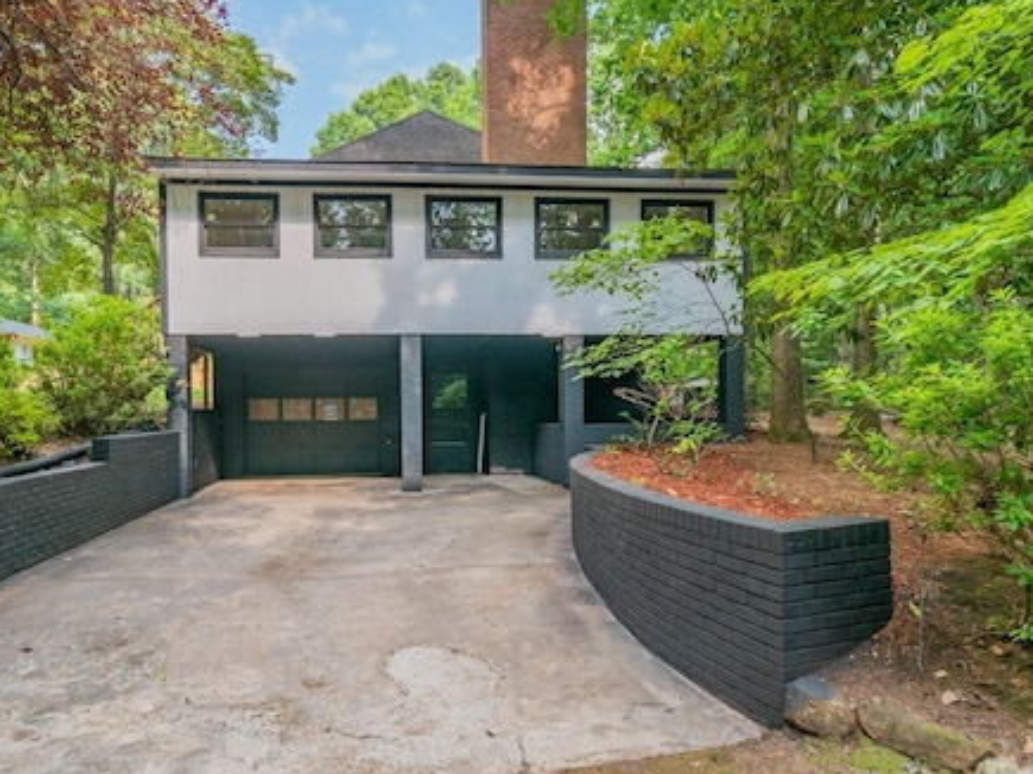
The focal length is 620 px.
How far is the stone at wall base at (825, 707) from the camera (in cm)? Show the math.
Edge pixels: (784, 708), (856, 709)
Physical span ≈ 33.6 cm
Span in the image = √((856 - 784)² + (709 - 708)²) = 72 px
Depth = focal length × physical span / span in the image = 620 × 33.6 / 72 = 289.3 cm
